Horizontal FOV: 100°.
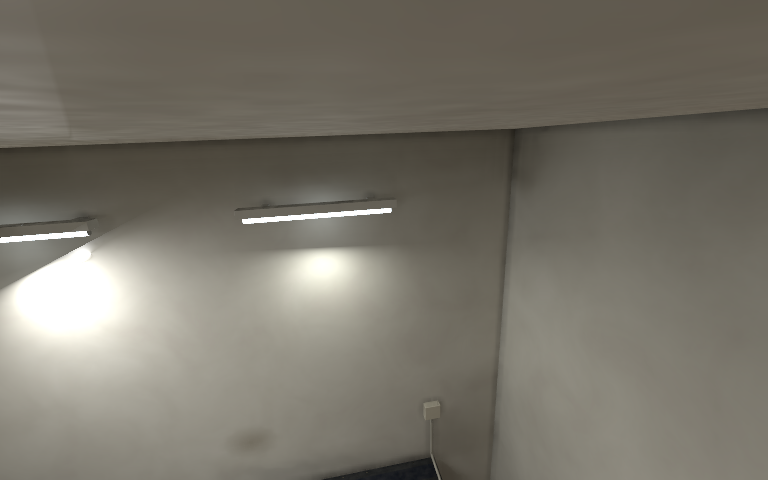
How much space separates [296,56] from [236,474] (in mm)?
2239

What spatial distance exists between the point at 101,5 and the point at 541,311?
1604 millimetres

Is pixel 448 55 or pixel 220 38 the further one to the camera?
pixel 448 55

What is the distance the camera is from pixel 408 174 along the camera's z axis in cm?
147.9

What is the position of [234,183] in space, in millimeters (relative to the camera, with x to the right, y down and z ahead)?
(-620, -235, 1357)

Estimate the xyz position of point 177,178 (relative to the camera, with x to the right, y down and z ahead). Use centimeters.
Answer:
(-82.9, -24.7, 131.3)

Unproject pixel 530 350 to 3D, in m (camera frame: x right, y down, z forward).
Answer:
(0.695, 0.524, 1.551)

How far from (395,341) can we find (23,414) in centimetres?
171.0

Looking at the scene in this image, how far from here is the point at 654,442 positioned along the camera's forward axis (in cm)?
96.5

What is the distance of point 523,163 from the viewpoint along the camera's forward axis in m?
1.473

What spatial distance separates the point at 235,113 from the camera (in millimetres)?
343

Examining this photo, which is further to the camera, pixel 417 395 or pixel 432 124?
pixel 417 395

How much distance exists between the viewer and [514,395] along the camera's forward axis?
173.4cm

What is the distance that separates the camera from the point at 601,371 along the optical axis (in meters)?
1.138

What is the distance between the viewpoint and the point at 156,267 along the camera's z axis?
1.393 m

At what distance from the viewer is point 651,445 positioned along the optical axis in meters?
0.975

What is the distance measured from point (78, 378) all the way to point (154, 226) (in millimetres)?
805

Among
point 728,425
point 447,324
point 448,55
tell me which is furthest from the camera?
point 447,324

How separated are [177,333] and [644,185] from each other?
186.1 cm

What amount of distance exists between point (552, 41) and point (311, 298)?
1.532 m

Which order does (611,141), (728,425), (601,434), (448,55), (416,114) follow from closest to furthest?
(448,55) < (416,114) < (728,425) < (611,141) < (601,434)

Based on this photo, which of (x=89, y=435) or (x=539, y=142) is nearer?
(x=539, y=142)

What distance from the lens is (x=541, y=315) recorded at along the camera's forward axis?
1443mm
